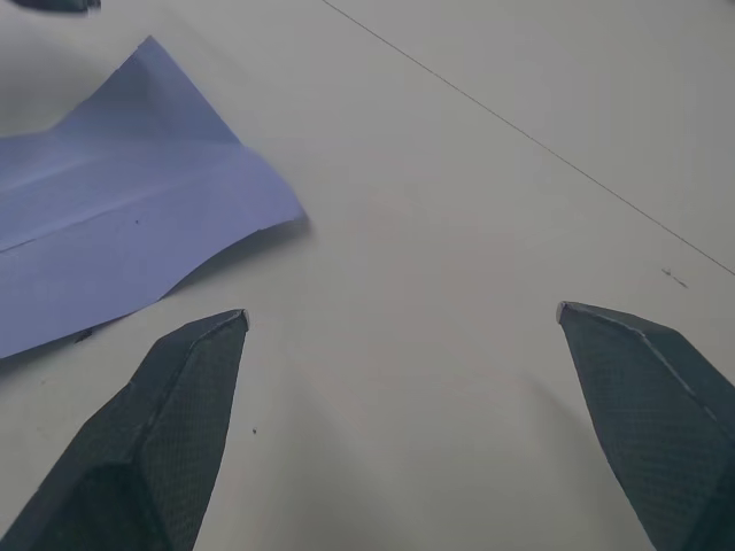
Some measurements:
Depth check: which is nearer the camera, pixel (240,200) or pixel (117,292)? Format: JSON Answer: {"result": "pixel (117,292)"}
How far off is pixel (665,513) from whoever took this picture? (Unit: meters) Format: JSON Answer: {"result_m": 0.067}
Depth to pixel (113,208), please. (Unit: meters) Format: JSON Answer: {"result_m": 0.191}
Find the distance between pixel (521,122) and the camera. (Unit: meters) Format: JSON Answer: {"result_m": 0.255}
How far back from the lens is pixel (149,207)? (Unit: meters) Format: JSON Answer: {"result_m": 0.192}
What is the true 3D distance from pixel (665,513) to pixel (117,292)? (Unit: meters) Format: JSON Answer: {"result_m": 0.170}
